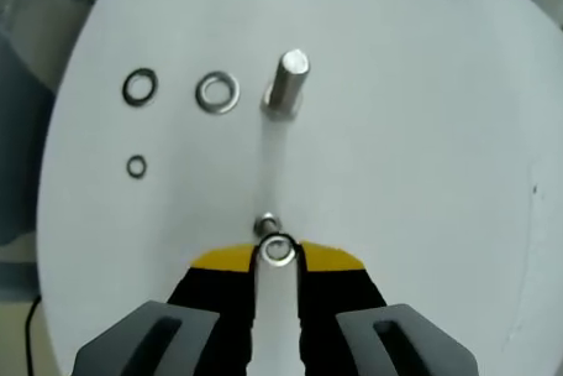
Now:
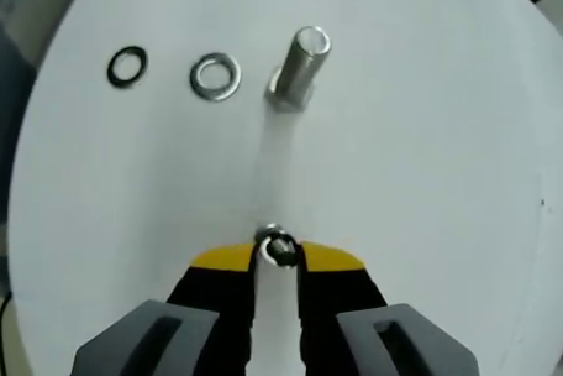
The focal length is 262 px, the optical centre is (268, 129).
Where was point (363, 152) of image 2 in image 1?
[351, 152]
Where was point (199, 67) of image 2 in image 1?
[203, 84]
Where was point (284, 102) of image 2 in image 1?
[278, 112]
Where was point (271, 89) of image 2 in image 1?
[265, 101]
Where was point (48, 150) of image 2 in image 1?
[72, 164]
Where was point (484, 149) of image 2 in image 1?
[471, 142]
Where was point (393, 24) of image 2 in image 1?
[377, 31]
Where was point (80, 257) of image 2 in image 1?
[105, 257]
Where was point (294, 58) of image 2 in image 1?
[281, 76]
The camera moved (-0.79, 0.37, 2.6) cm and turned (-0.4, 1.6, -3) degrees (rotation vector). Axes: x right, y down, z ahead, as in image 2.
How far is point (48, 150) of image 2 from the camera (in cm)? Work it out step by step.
Match in image 1: (72, 164)
Lens distortion: too large to triangulate
Estimated depth ≈ 14.5 cm
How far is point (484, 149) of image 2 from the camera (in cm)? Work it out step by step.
Match in image 1: (471, 142)
Lens distortion: too large to triangulate
Estimated depth ≈ 19.0 cm
